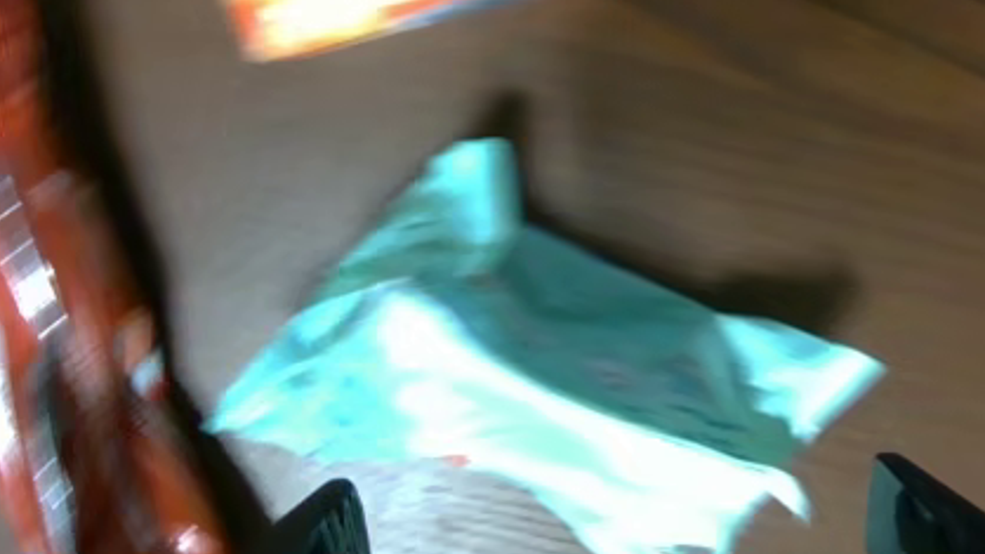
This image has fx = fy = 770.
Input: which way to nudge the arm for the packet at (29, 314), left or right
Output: The packet at (29, 314)? left.
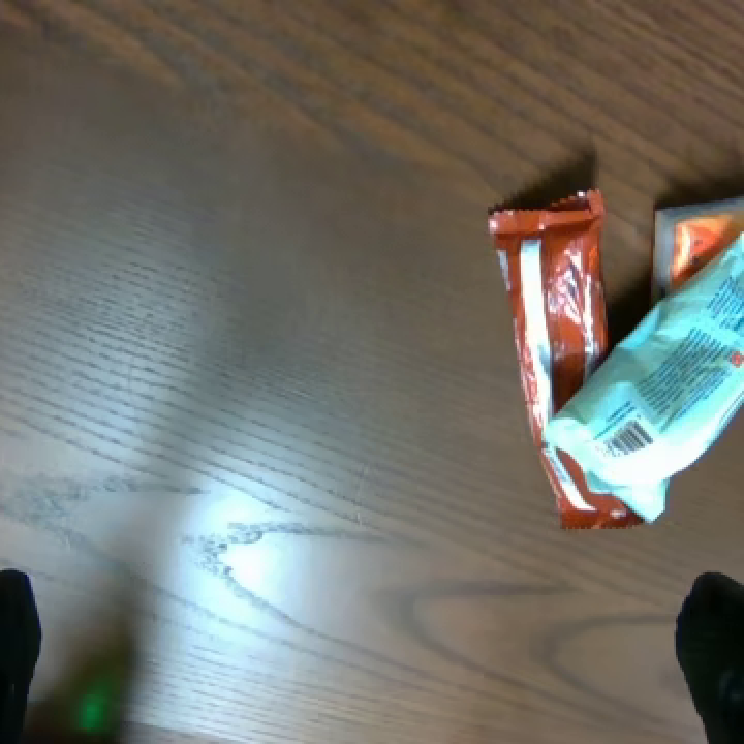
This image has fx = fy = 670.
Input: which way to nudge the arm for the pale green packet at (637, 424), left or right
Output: The pale green packet at (637, 424)? right.
